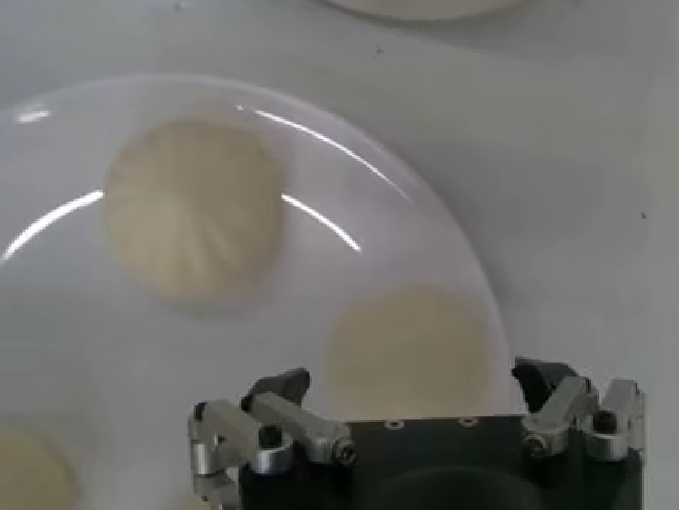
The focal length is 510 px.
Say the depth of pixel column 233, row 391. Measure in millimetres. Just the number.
262
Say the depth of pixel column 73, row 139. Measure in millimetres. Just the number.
251
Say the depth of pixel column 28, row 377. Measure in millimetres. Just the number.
251
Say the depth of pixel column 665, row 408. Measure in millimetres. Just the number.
292
